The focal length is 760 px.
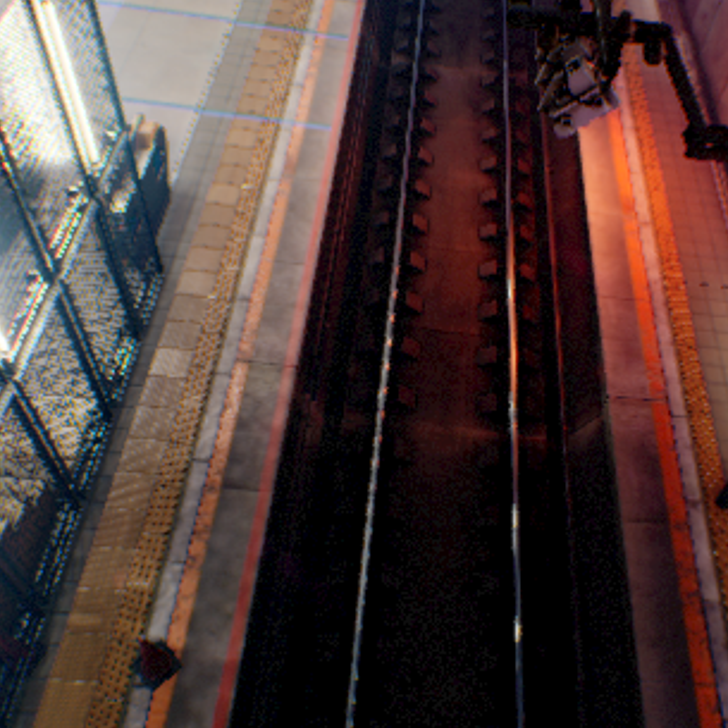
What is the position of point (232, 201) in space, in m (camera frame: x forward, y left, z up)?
(12.96, 2.05, 2.61)

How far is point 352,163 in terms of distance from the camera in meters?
15.0

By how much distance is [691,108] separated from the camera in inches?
210

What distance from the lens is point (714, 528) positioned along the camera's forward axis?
944cm

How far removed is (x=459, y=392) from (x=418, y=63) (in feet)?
30.0

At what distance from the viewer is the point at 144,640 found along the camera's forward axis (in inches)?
305

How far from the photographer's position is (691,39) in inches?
653

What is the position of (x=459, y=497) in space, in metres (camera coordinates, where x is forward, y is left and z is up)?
(11.06, -1.45, -1.99)

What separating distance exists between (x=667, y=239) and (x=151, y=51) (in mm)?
10287

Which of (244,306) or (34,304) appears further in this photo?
(244,306)

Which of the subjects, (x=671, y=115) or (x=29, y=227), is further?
(x=671, y=115)

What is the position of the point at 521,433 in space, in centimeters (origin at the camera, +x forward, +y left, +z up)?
(1177, -253, -111)

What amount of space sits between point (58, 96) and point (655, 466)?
8274 millimetres

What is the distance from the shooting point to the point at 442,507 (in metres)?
11.0

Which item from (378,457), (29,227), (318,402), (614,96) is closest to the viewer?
(614,96)

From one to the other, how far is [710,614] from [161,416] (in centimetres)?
738

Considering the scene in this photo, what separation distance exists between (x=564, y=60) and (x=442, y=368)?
766cm

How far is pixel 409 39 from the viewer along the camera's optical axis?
18.6m

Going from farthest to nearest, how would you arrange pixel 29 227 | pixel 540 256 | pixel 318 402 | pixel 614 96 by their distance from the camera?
pixel 540 256, pixel 318 402, pixel 29 227, pixel 614 96

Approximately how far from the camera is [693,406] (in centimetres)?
1064

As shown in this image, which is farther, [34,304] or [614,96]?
[34,304]

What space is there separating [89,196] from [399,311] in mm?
5690

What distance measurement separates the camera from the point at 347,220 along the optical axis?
47.0ft
